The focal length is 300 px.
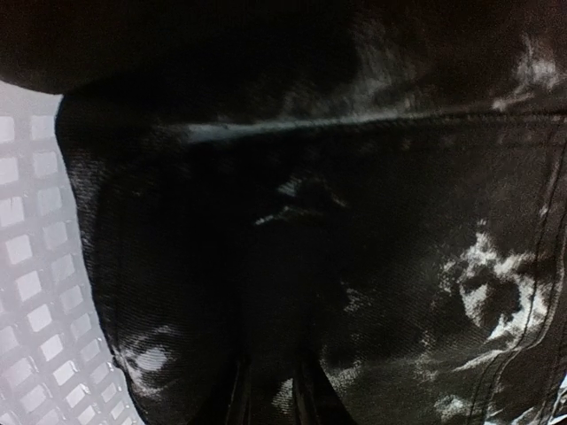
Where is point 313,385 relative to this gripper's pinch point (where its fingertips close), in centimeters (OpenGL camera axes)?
(1.1, 0.6, 2.3)

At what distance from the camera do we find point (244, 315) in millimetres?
82

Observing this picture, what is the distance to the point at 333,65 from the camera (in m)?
0.068

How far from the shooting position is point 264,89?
0.231ft

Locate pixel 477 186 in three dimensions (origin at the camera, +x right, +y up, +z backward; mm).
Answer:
(59, 6, -75)

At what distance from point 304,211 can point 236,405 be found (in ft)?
0.186

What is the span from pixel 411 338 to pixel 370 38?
0.088 m

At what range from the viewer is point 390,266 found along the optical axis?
7.9cm

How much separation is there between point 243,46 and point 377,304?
7.8 centimetres

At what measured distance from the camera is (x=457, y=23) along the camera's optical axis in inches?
2.51

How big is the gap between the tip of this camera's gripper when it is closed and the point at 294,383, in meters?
0.011

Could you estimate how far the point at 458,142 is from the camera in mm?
73

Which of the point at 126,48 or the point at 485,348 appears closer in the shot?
the point at 126,48

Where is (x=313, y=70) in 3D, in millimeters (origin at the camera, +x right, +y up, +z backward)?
(9, 34, -69)

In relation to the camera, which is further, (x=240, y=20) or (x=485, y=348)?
(x=485, y=348)

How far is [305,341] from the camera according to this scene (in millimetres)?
84

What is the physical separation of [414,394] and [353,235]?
7.0 centimetres

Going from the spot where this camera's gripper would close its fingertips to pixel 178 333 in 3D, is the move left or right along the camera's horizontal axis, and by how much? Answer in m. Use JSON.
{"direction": "left", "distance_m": 0.027}

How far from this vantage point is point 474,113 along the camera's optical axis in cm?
7.2

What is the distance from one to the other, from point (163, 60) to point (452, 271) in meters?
0.099

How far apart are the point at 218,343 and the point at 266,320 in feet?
0.053

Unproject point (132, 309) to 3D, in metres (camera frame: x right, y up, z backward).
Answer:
(-0.041, -0.029, -0.077)

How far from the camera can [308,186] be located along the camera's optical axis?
0.250 ft
